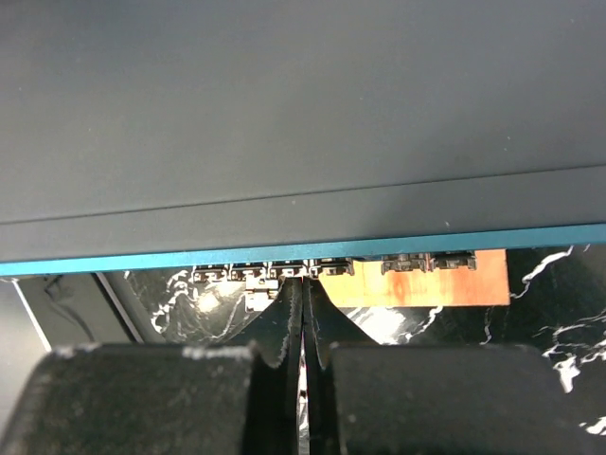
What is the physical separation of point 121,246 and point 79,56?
8.1 centimetres

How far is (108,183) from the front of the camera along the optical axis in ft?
0.44

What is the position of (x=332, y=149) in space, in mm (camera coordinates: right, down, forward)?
(8, -26, 117)

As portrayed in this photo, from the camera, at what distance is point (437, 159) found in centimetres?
10.9

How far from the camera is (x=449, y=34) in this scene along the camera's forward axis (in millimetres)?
113

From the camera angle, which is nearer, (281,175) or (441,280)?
(281,175)

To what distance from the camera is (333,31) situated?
122 millimetres

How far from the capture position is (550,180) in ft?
0.33

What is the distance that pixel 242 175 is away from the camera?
123 millimetres

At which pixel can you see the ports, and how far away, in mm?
[407, 265], 117 mm

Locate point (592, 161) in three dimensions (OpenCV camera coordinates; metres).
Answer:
(0.078, -0.019, 0.100)

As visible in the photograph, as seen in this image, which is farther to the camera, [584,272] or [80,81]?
[584,272]

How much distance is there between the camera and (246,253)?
12.0cm

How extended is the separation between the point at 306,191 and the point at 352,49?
49mm

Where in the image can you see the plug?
[254, 294]

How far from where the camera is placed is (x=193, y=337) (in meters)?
0.48

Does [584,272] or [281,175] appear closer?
[281,175]

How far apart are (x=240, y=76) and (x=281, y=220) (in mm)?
54

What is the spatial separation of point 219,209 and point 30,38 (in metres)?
0.12
